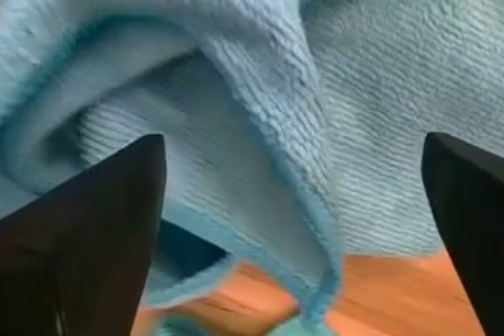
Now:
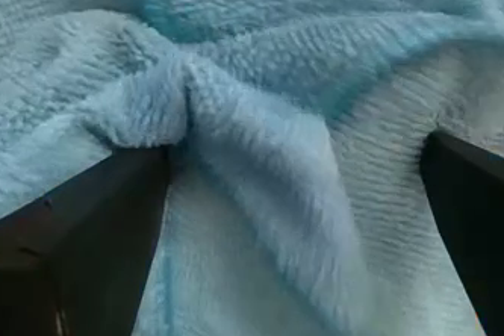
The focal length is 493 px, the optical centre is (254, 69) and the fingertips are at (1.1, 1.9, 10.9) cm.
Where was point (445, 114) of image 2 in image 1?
[428, 10]
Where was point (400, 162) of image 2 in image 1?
[386, 43]
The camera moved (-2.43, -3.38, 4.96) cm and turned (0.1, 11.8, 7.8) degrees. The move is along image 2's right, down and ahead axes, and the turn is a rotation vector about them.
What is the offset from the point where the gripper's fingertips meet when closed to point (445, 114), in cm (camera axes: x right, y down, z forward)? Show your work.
Same point in image 1: (428, 10)
Lens distortion: small
With the camera's turn undone = (428, 10) rotated by (-0.1, -11.8, -7.8) degrees = (311, -2)
Parallax in x = 311 − 445 = -134 px
Pixels from centre = 311 − 254 = 57 px
Depth = (focal length × move right − pixels from centre × move ahead) ÷ parallax = (493 × (-2.43) − 57 × 4.96) ÷ (-134) = (-1197.99 − 282.72) ÷ (-134) = -1480.71 ÷ (-134) = 11.1 cm
Right of the camera = (x − centre x) × depth ÷ focal length = (445 − 254) × 11.1 ÷ 493 = 4.3 cm
Down from the camera = (y − centre y) × depth ÷ focal length = (114 − 69) × 11.1 ÷ 493 = 1.0 cm
Offset = (right, down, depth) − fingertips = (4.3, 1.0, 11.1) − (1.1, 1.9, 10.9) = (3.2, -0.9, 0.2) cm
Between the fingers? maybe
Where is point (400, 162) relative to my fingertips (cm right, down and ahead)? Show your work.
Same point in image 1: (386, 43)
Lens distortion: small
With the camera's turn undone = (386, 43) rotated by (-0.1, -11.8, -7.8) degrees = (277, 34)
Parallax in y = 34 − 162 = -128 px
Pixels from centre = 34 − 69 = -35 px
Depth = (focal length × move down − pixels from centre × move ahead) ÷ parallax = (493 × (-3.38) − (-35) × 4.96) ÷ (-128) = (-1666.34 − (-173.6)) ÷ (-128) = -1492.74 ÷ (-128) = 11.7 cm
Right of the camera = (x − centre x) × depth ÷ focal length = (400 − 254) × 11.7 ÷ 493 = 3.5 cm
Down from the camera = (y − centre y) × depth ÷ focal length = (162 − 69) × 11.7 ÷ 493 = 2.2 cm
Offset = (right, down, depth) − fingertips = (3.5, 2.2, 11.7) − (1.1, 1.9, 10.9) = (2.4, 0.3, 0.8) cm
Between the fingers? maybe
